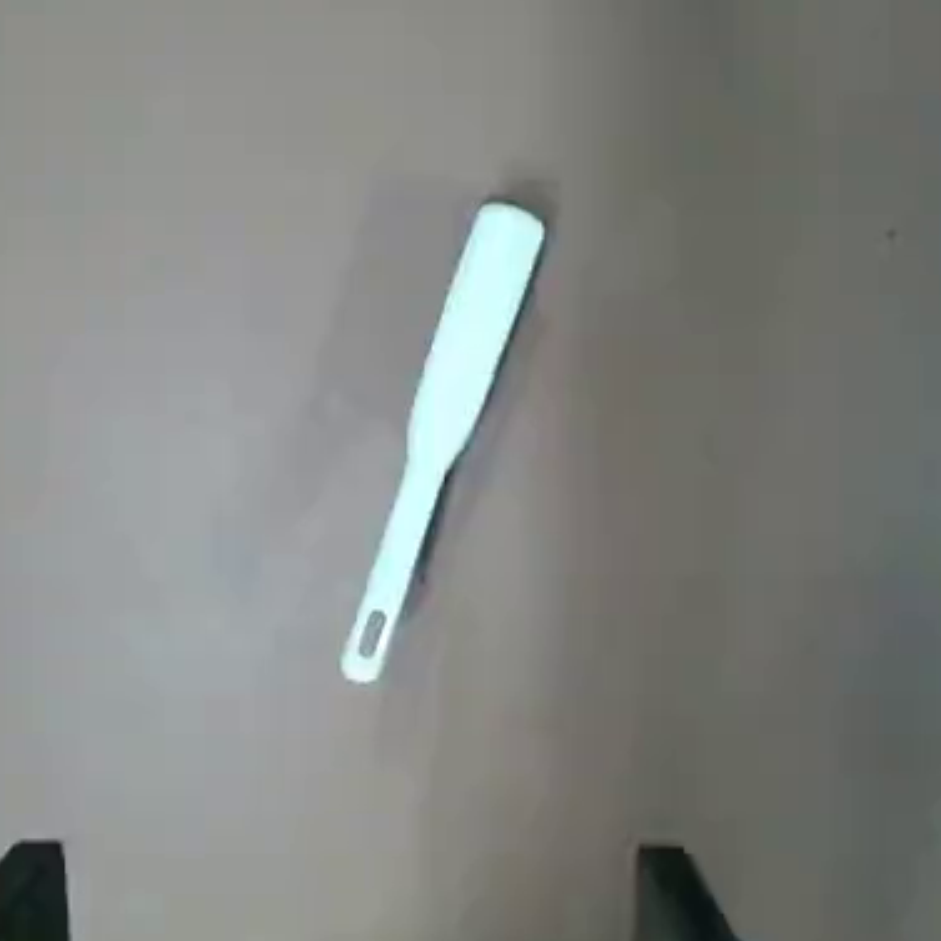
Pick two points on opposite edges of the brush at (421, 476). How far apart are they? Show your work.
True size: about 27.7 cm
Endpoints: (348, 680), (519, 205)
Size in the image = sqrt((519 - 348)^2 + (680 - 205)^2) = 505 px
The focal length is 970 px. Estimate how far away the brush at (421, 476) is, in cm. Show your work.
Depth = focal length * true size / size in the image = 970 * 27.7 / 505 = 53.2 cm
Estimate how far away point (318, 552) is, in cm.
61.8
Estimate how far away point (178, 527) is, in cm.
61.6
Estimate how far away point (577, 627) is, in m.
0.63
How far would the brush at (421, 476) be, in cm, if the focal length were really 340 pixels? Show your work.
Depth = focal length * true size / size in the image = 340 * 27.7 / 505 = 18.6 cm
